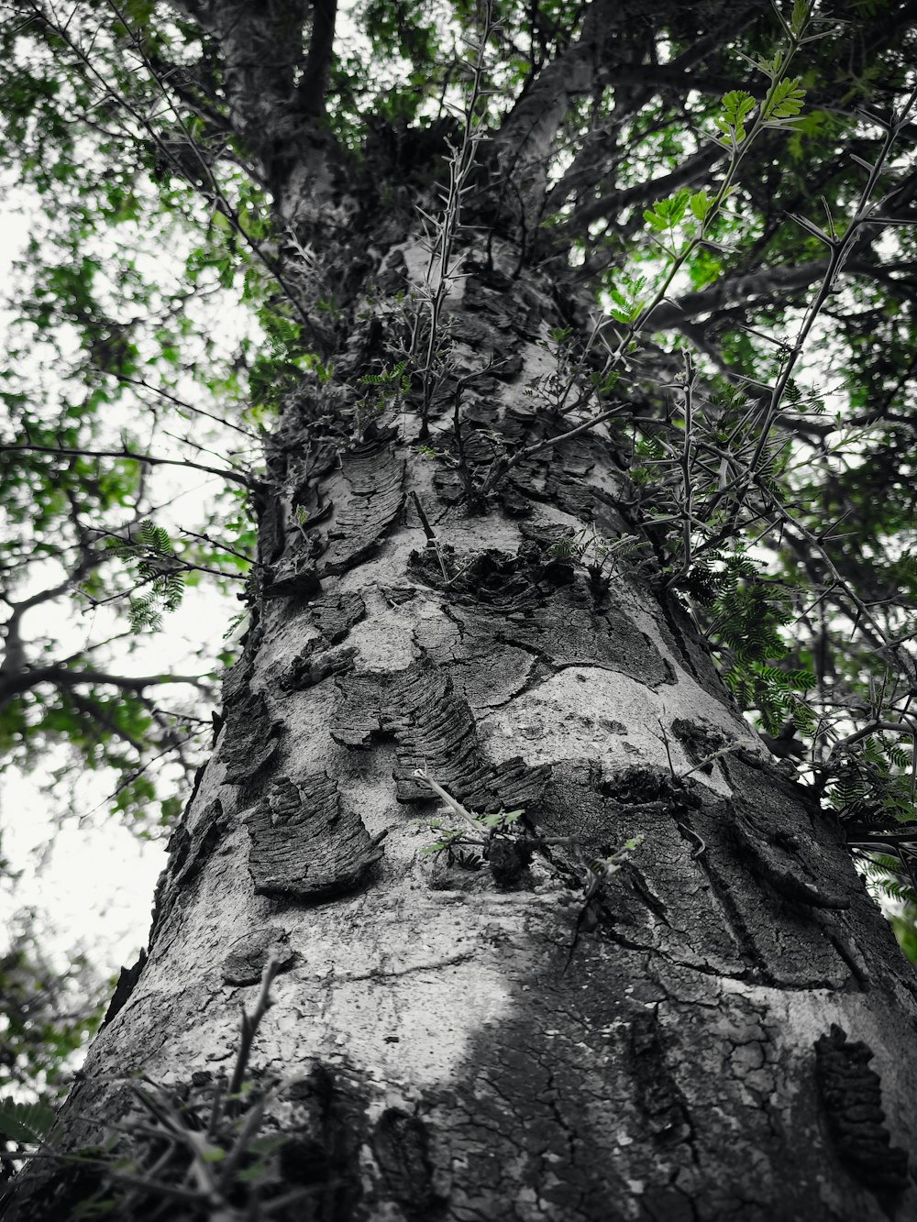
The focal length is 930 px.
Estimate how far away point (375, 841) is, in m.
0.504
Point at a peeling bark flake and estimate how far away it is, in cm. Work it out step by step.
Position in the image: (307, 841)
Edges: (262, 802), (358, 885)
Apparent span = √((358 - 262)² + (885 - 802)²) = 127 px
Physical span ≈ 7.0 cm
Distance from the camera = focal length · physical span / apparent span = 930 · 7.0 / 127 = 51.3 cm
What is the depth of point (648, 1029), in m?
0.412
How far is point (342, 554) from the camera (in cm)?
72.9
